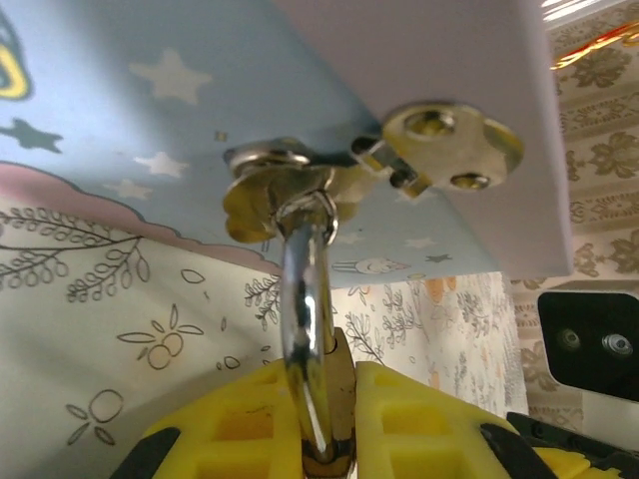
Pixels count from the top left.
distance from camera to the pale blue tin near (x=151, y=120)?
4.7 cm from the camera.

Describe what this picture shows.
Yellow gripper fingers hold a padlock whose shiny metal loop is at the latch of a pastel box decorated with stars, with patterned cloth around it.

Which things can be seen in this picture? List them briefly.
Pale blue and pink box, metal latch, padlock, yellow gripper fingers, patterned cloth, black-and-white device

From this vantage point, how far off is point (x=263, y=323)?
Maybe 10.7 cm.

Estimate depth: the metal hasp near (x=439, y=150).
5.2 cm.

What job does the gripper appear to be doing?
It seems to be handling a padlock on the latch of a box.

